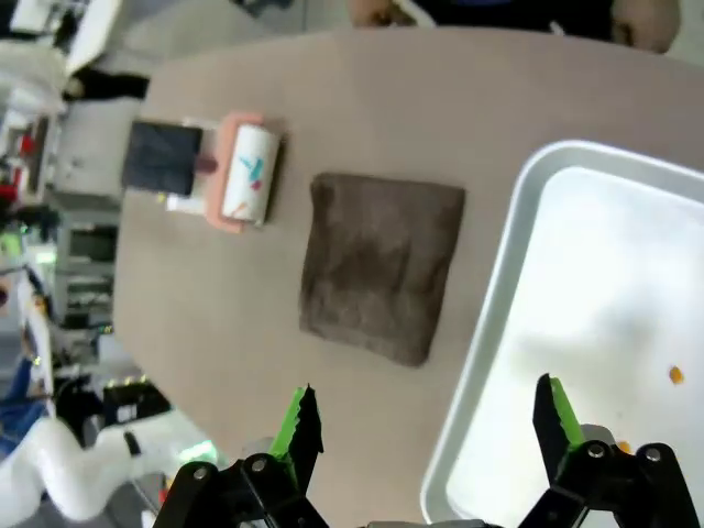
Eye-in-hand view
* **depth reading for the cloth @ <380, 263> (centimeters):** 36.6
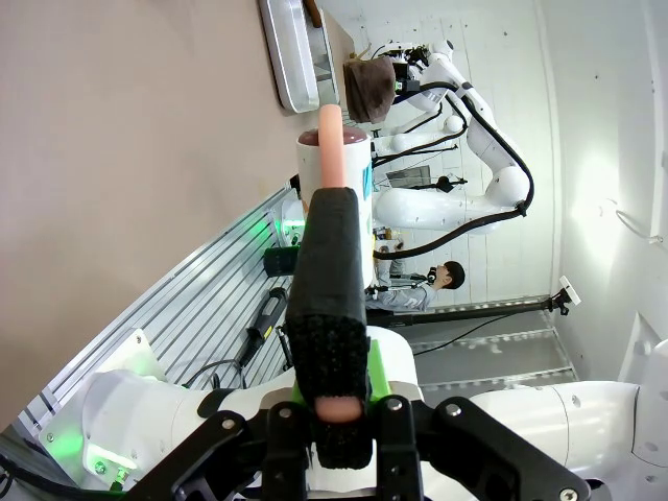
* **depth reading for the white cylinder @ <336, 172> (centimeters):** 16.1
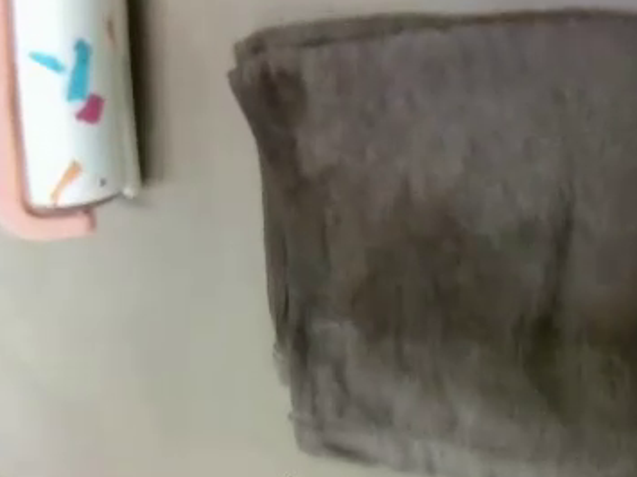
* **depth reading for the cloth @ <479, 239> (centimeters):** 20.3
